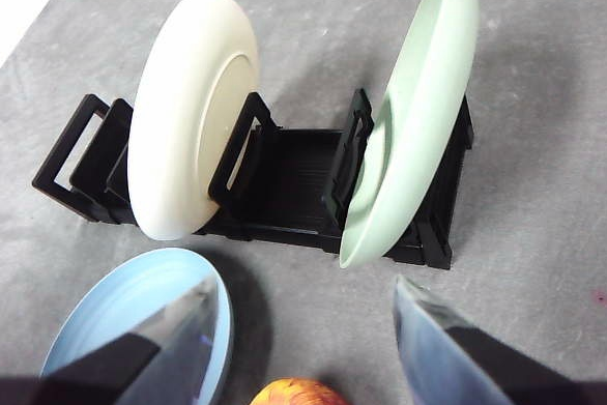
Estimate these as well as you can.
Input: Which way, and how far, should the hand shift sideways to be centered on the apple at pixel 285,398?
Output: 12mm left, more or less.
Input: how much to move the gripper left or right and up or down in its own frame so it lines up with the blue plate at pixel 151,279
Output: It's 143mm left and 154mm down.
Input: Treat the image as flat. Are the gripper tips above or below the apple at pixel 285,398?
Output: The gripper tips appear above the apple at pixel 285,398 in the image.
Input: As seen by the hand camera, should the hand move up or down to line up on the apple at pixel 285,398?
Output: Down.
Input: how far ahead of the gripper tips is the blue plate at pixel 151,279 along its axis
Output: 264mm in the pointing direction.
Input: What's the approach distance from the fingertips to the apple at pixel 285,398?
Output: 96mm or so.
